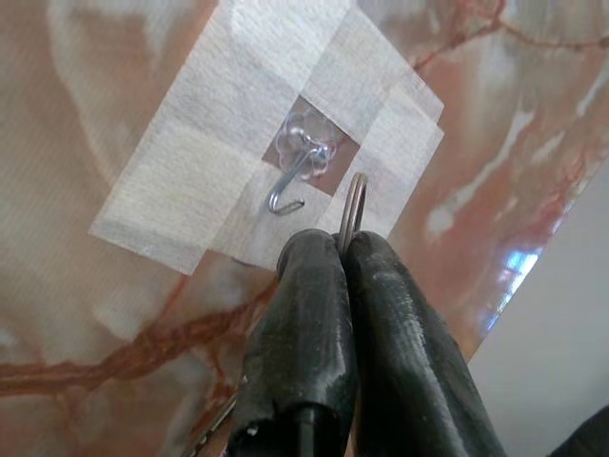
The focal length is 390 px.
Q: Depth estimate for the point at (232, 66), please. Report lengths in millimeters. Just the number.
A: 105
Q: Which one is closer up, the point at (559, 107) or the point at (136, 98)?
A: point at (136, 98)
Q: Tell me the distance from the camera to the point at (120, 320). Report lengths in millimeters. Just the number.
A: 112
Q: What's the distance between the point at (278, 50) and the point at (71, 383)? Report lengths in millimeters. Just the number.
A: 113
